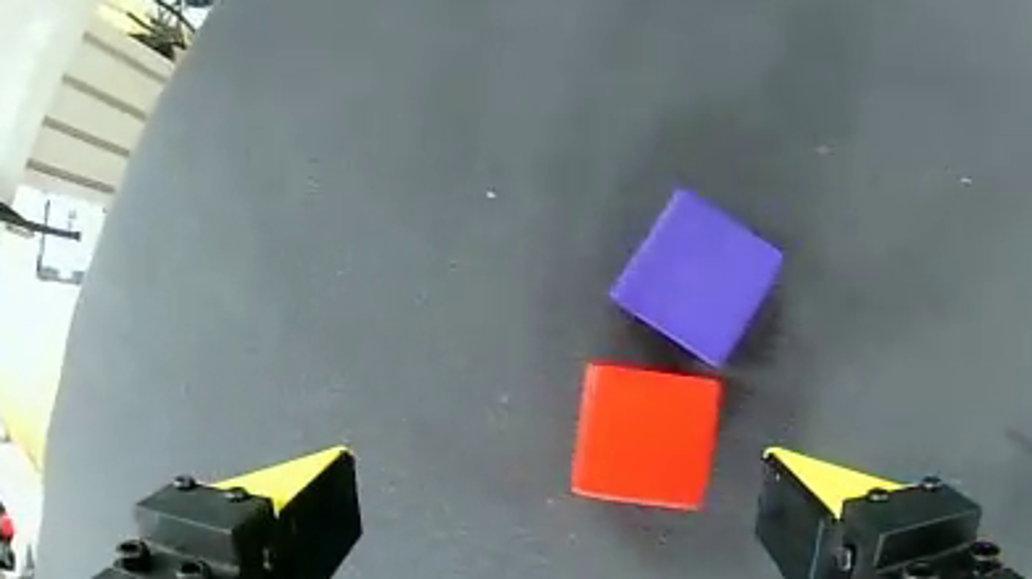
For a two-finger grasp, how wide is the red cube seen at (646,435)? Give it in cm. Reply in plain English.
Side to side, the width of the red cube seen at (646,435) is about 3.0 cm.
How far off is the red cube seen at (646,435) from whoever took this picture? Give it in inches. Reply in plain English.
From the lens, the red cube seen at (646,435) is about 4.5 in away.
